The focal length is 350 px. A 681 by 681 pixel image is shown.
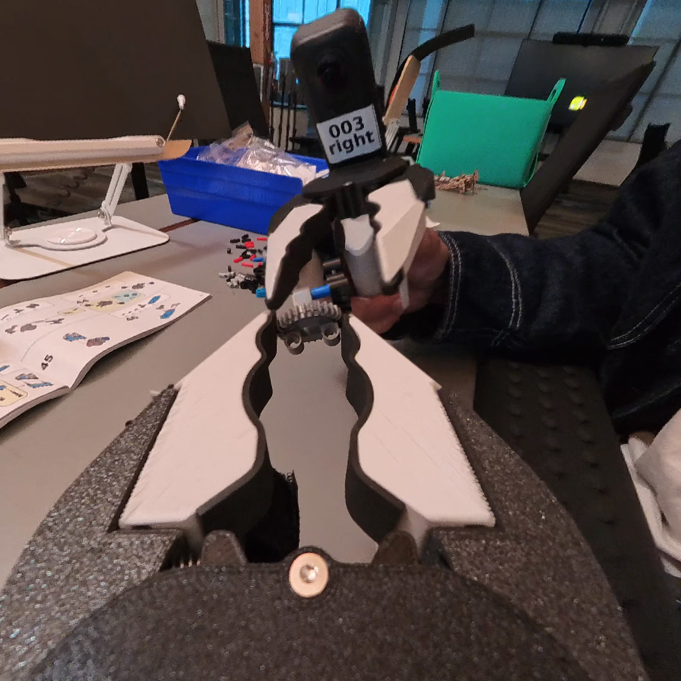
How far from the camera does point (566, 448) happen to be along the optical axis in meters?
0.25

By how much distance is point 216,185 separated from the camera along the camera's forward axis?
1.869 ft

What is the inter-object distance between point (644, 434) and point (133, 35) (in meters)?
0.69

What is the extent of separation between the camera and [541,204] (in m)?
0.95

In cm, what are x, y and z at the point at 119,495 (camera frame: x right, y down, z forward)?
(-4.3, 3.0, 6.2)

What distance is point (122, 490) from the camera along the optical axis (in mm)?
63

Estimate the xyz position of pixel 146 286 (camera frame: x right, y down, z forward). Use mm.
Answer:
(-234, -63, 393)

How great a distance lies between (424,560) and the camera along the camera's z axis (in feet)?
0.22

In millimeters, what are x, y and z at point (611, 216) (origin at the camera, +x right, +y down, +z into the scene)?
(261, -121, 369)

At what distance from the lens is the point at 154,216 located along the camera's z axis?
2.004 feet

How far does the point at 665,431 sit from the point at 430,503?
274 millimetres

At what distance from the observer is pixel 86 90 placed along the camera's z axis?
0.37 m

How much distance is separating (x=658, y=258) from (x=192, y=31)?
61.5 centimetres

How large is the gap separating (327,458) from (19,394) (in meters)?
0.22

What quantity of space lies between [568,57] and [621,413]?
6.67 m

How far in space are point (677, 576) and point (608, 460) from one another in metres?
0.07

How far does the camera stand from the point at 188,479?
0.217ft

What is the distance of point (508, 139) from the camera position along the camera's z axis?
125.5 centimetres
